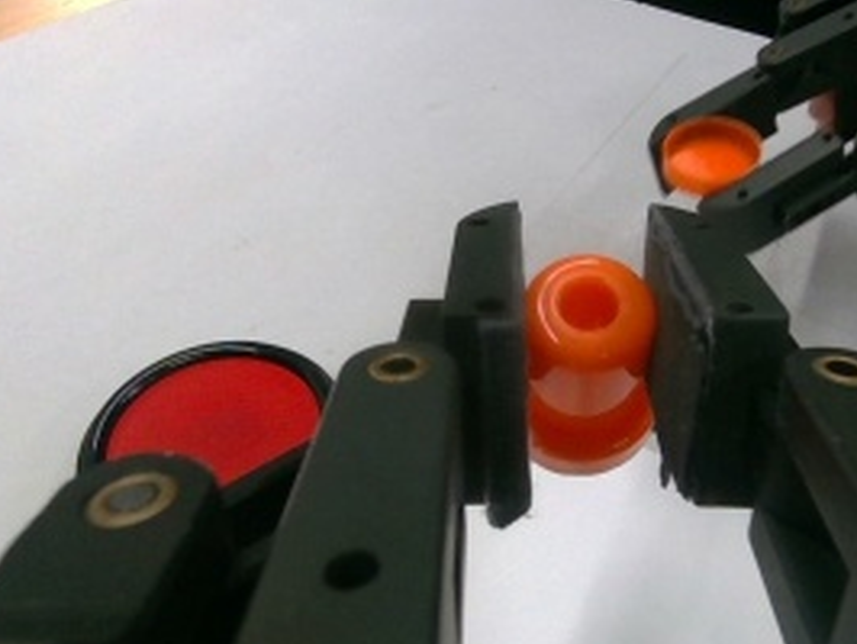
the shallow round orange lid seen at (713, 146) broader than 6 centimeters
no

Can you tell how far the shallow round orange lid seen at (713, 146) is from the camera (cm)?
19.9 centimeters

